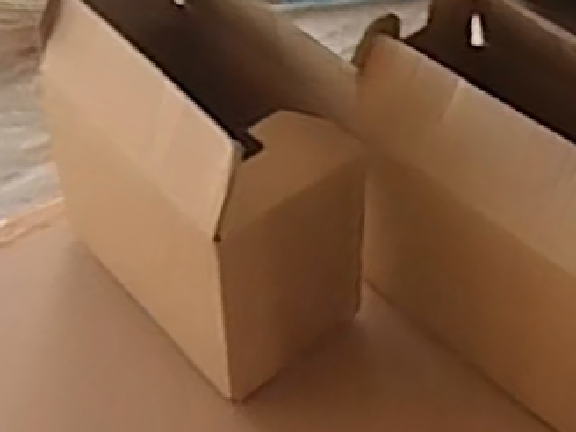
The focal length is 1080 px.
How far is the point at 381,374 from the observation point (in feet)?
2.62

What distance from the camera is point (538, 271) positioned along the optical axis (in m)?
0.67

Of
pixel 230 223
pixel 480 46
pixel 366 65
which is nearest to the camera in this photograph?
pixel 230 223

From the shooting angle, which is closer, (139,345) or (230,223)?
(230,223)

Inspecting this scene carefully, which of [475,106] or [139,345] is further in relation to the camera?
[139,345]

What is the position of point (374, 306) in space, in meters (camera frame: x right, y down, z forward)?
(0.066, 0.068, 0.821)

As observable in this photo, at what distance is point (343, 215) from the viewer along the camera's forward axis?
0.74 meters

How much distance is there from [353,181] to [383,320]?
0.14 metres

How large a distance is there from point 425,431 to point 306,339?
0.11m

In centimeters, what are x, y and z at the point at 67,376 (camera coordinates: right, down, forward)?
(-16.6, 12.1, 81.8)

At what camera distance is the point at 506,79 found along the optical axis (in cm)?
79.6

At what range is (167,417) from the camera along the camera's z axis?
802 mm

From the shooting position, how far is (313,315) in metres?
0.78

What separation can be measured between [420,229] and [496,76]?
0.436 feet

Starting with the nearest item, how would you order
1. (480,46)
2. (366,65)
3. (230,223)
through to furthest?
(230,223)
(366,65)
(480,46)

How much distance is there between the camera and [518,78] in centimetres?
79.3

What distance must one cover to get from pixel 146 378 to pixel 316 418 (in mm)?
133

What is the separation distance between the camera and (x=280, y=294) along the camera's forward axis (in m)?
0.73

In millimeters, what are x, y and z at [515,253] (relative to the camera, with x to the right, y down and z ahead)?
(142, 24, 676)

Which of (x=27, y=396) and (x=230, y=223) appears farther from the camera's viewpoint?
(x=27, y=396)

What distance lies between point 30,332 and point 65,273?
5.8 centimetres

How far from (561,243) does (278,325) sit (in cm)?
21.2

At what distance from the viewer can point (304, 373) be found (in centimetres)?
80.8
